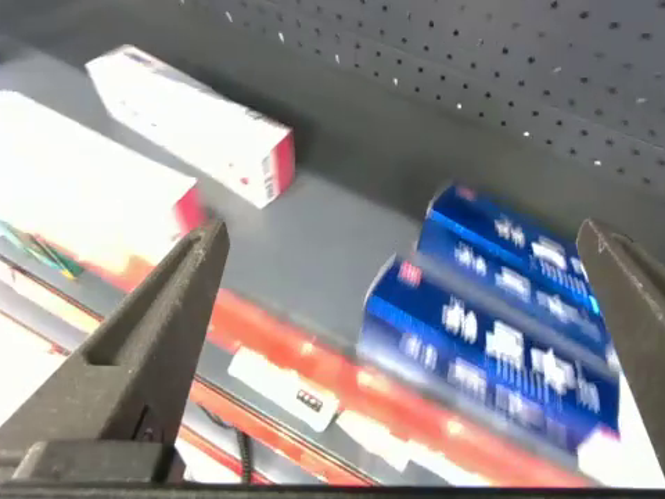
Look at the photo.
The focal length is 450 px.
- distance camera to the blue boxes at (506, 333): 0.277 metres
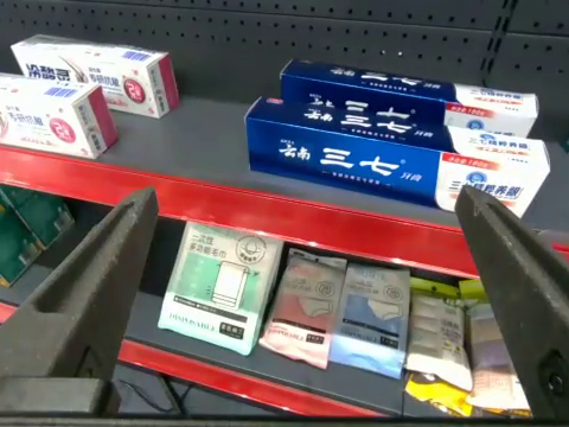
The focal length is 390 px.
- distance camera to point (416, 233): 0.321 metres
